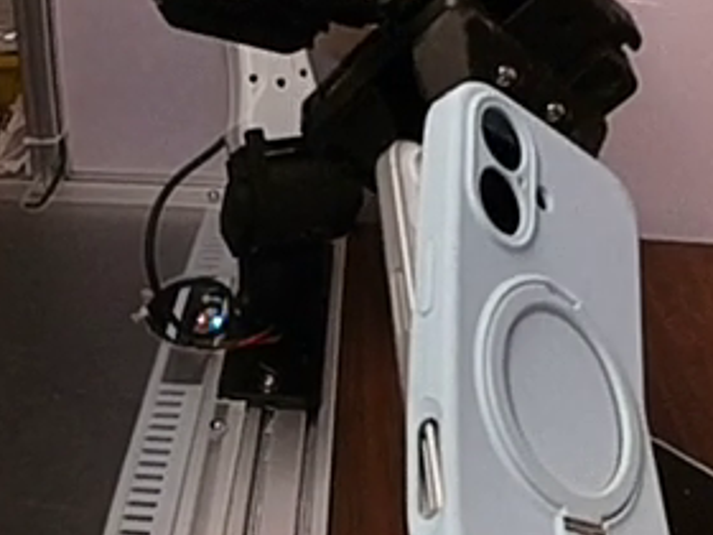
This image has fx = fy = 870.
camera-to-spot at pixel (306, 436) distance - 54.8 centimetres
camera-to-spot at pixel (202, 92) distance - 77.7 centimetres
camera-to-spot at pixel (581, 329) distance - 19.8 centimetres
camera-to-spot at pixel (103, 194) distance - 79.2 centimetres
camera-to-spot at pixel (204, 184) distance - 80.5 centimetres
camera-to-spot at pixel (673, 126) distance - 77.6 centimetres
